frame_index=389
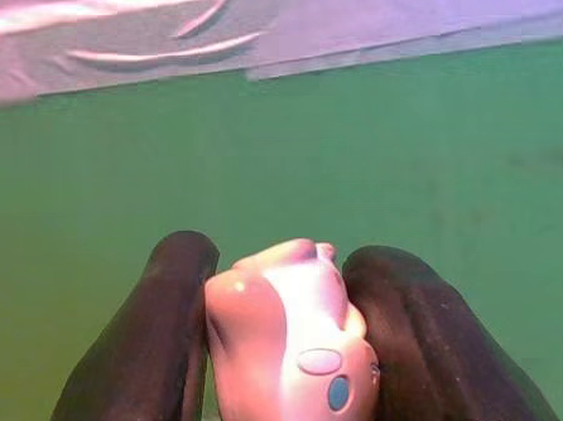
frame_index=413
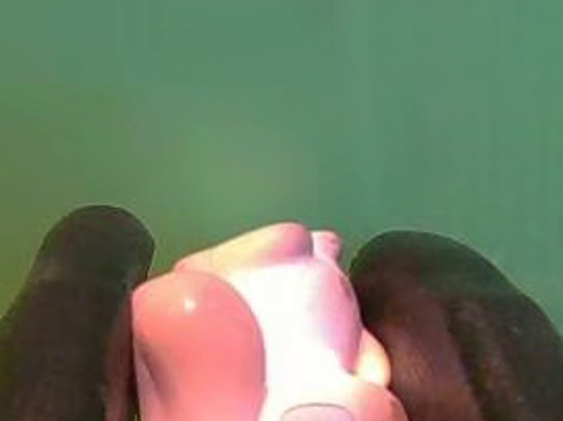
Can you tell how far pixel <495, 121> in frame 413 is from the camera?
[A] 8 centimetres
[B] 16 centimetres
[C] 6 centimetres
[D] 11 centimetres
[D]
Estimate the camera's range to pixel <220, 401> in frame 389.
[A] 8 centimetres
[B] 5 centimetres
[A]
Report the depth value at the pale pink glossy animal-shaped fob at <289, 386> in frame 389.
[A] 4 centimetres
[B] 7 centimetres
[B]
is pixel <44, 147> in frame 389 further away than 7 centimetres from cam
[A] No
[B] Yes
[B]
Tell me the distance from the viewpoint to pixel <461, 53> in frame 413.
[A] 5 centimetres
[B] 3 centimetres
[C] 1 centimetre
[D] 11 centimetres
[D]
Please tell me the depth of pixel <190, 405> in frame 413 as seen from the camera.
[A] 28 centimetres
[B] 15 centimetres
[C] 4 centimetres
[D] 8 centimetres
[D]
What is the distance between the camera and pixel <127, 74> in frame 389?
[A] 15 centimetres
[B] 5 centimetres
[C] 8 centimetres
[A]
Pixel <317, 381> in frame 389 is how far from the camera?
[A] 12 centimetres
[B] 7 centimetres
[B]
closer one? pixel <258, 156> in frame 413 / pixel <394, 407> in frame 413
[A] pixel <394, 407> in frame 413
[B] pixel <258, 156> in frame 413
[A]
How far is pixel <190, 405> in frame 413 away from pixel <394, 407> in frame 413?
2 centimetres
